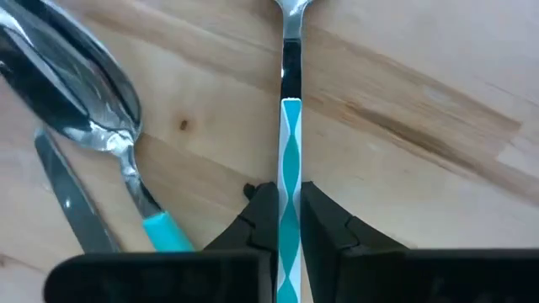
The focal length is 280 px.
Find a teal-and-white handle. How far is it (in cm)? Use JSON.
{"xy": [169, 239], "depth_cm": 11.6}
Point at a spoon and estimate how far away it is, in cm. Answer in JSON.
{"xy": [64, 75], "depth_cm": 10.1}
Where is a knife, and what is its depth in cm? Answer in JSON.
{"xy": [93, 231], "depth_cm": 12.3}
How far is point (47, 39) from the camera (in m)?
0.097
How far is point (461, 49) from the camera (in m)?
0.096
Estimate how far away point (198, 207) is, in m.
0.119
